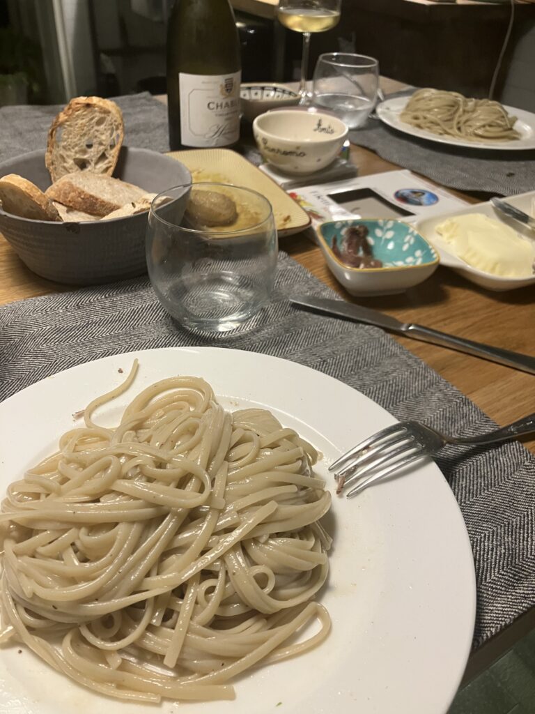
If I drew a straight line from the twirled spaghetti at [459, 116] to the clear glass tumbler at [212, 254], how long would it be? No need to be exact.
roughly 18 inches
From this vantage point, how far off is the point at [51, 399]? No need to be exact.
roughly 18 inches
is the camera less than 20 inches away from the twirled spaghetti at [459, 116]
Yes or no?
no
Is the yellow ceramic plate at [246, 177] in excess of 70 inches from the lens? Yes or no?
no
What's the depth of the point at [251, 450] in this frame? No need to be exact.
roughly 17 inches
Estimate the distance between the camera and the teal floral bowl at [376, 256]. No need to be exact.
roughly 25 inches
